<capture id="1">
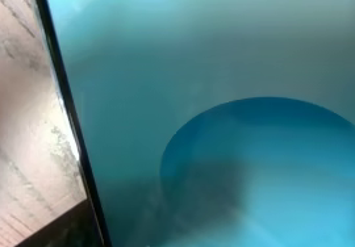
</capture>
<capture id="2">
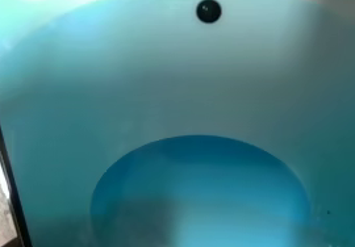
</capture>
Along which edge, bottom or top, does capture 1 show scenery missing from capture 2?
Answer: bottom
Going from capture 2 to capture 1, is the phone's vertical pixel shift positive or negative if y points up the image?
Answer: positive
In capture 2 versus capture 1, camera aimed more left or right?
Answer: right
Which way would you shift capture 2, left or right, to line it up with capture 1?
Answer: right
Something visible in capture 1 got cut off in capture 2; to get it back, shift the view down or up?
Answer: down
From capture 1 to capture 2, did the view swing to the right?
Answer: yes
